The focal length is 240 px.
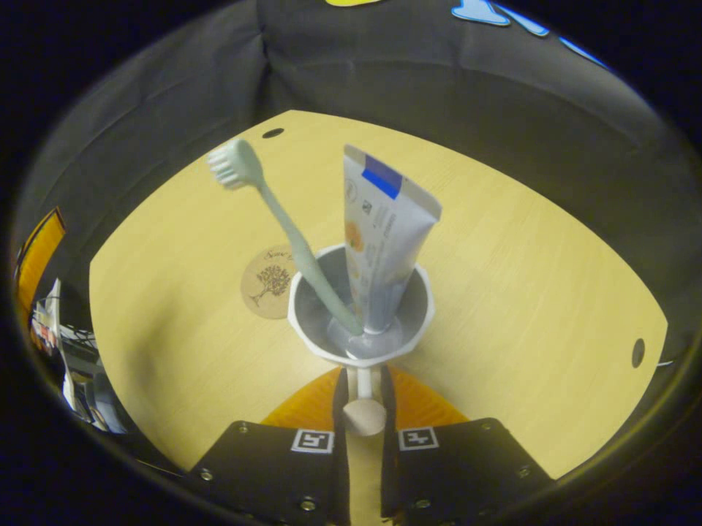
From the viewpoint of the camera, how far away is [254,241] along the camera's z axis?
12.53 inches

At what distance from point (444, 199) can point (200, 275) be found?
1.258ft

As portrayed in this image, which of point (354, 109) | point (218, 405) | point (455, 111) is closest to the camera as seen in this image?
point (218, 405)

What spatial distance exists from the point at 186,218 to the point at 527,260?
58.8 centimetres

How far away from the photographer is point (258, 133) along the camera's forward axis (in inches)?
21.12

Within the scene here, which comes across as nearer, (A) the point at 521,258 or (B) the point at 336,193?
(A) the point at 521,258

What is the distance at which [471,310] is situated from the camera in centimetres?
22.1

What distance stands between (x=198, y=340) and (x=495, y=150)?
22.12 inches

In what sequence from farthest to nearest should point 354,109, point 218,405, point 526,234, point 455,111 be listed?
point 354,109
point 455,111
point 526,234
point 218,405

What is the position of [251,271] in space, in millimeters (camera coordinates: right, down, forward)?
(-132, 12, 291)

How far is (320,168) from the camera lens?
38.2 centimetres

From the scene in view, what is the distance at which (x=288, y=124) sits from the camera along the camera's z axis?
1.746ft

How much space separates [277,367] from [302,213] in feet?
0.769

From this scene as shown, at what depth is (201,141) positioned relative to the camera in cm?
74.4

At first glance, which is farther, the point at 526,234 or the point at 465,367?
the point at 526,234

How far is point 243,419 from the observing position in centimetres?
19.0

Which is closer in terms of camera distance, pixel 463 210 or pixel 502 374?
pixel 502 374

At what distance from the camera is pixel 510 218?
27.2 centimetres

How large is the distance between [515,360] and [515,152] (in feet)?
1.149

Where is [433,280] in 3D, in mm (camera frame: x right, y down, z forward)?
(92, 22, 247)

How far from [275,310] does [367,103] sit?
1.690 feet

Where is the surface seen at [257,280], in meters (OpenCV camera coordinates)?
(-0.119, 0.025, 0.282)

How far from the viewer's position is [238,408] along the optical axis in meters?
0.199
